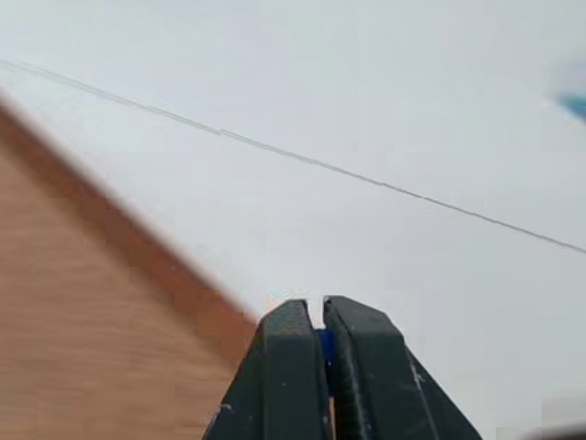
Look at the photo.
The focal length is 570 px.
How far away from the viewer does the spot at pixel column 403, row 354 sit?
A. 4.6 cm
B. 7.4 cm

B

What's the range from the camera to the blue pushpin at column 324, row 340?
A. 8.3 cm
B. 4.2 cm
C. 5.9 cm

A

Let me know the depth of the spot at pixel column 224, row 288.
A. 43.7 cm
B. 62.9 cm
C. 21.1 cm
D. 30.3 cm

C

How far back from the lens is the spot at pixel column 32, row 108?
A. 31.6 cm
B. 18.6 cm
C. 53.7 cm
D. 11.0 cm

A

How long would a straight line from the spot at pixel column 151, row 222 to the spot at pixel column 403, row 354 be?
A. 19.4 cm
B. 10.6 cm

A

distance camera the spot at pixel column 151, row 222
A. 77.7 cm
B. 25.1 cm
C. 36.5 cm
D. 53.3 cm

B

Need depth of the spot at pixel column 49, row 111 from the camera.
A. 9.8 cm
B. 17.5 cm
C. 56.5 cm
D. 31.5 cm

D

Distance between the blue pushpin at column 324, row 340 and the spot at pixel column 115, row 281 please
A. 31.1 cm
B. 14.3 cm

B

